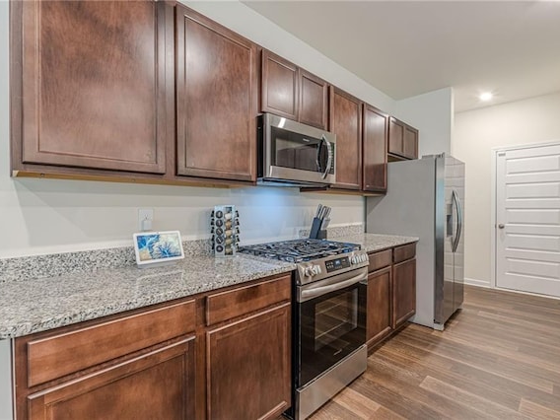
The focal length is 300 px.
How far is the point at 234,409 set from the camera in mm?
1434

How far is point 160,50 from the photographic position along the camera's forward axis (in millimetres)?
1481

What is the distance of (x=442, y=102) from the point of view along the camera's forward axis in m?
3.88

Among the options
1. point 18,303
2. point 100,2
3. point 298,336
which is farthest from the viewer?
point 298,336

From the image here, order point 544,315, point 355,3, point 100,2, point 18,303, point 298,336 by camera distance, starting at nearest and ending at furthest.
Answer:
1. point 18,303
2. point 100,2
3. point 298,336
4. point 355,3
5. point 544,315

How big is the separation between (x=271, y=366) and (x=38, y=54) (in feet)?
5.78

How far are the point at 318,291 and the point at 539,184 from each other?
416cm

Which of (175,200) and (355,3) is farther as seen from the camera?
(355,3)

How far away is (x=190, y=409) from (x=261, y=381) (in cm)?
41

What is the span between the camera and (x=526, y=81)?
365 centimetres

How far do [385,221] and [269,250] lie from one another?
1.87 meters

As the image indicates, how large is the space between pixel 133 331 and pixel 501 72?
14.2 ft

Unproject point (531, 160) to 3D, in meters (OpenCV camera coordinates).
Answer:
(3.53, -0.70, 4.20)

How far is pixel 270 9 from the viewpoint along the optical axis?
2346 mm

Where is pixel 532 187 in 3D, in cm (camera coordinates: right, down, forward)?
(354, -31, 419)

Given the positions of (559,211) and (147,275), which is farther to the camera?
(559,211)

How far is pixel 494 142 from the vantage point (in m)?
4.50

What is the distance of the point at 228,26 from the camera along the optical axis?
2.21 m

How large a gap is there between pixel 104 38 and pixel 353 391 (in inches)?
98.4

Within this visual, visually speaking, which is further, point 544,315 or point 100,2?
point 544,315

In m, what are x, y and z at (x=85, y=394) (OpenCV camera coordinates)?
(-0.66, 0.63, 1.01)

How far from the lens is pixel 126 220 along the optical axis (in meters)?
1.66

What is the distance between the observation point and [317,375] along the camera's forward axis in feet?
6.06
